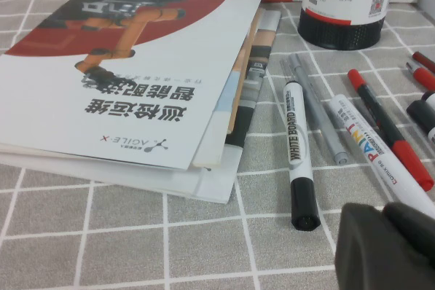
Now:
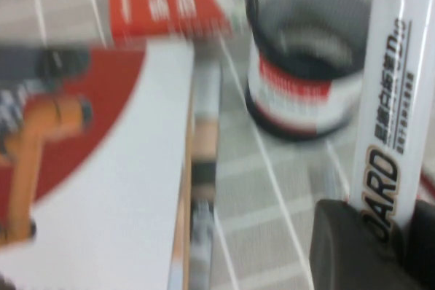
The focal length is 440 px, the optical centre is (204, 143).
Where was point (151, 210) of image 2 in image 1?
[220, 52]
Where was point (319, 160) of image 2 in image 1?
[351, 56]
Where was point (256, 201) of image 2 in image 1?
[299, 68]
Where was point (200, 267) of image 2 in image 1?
[251, 88]
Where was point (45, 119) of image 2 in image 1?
[151, 15]
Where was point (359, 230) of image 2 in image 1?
on the gripper
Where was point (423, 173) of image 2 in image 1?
[434, 67]
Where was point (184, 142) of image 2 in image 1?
[250, 29]
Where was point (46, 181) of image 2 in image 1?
[147, 37]
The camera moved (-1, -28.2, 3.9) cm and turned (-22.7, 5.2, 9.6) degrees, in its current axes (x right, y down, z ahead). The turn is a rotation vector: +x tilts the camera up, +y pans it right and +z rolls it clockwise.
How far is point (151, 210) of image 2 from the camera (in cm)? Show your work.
Match in image 1: (220, 52)
Lens distortion: small
Corrected for the turn = (220, 52) rotated by (22.7, -5.2, -9.6) degrees = (144, -156)
Parallax in y = -156 - 210 = -366 px
Pixels from centre = -156 - 143 = -299 px
Depth = (focal length * move down - pixels from centre * move ahead) / parallax = (440 * (-28.2) - (-299) * 3.9) / (-366) = (-12408 - (-1166.1)) / (-366) = -11241.9 / (-366) = 30.7 cm
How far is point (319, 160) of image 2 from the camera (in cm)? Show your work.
Match in image 1: (351, 56)
Lens distortion: small
Corrected for the turn = (351, 56) rotated by (22.7, -5.2, -9.6) degrees = (296, -172)
Parallax in y = -172 - 160 = -332 px
Pixels from centre = -172 - 143 = -315 px
Depth = (focal length * move down - pixels from centre * move ahead) / parallax = (440 * (-28.2) - (-315) * 3.9) / (-332) = (-12408 - (-1228.5)) / (-332) = -11179.5 / (-332) = 33.7 cm
